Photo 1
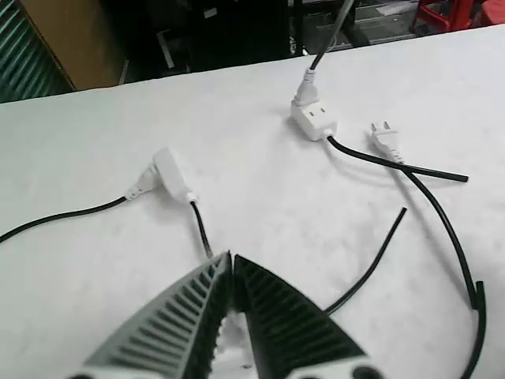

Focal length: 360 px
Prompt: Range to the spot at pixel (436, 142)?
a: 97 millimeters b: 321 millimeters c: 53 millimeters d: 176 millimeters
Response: b

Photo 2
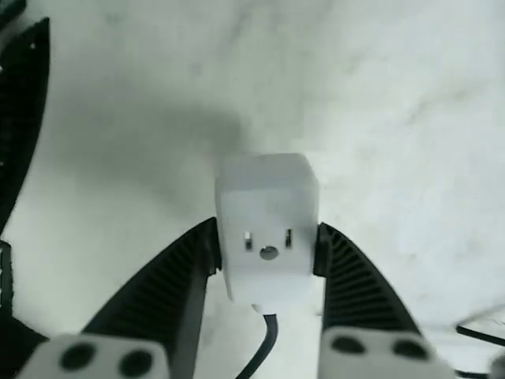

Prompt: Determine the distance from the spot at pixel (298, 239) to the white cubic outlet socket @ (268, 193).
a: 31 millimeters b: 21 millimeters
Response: b

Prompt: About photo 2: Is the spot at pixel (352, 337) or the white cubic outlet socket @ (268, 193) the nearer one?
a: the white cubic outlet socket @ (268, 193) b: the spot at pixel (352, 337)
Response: b

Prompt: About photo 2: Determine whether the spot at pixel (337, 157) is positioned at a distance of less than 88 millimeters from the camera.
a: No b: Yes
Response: a

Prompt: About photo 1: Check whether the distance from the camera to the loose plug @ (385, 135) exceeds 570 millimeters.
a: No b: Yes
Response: a

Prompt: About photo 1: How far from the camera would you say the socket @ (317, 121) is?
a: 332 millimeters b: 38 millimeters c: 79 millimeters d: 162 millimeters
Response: a

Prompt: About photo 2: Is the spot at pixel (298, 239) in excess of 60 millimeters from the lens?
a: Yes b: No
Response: a

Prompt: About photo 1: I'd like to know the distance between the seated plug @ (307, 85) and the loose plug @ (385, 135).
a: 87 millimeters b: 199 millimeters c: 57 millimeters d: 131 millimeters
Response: a

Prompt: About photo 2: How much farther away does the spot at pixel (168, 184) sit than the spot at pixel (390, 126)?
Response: 23 millimeters.

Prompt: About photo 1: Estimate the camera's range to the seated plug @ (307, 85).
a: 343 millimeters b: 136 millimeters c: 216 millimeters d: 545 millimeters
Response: a

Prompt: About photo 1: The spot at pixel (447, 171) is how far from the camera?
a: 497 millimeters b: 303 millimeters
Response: b

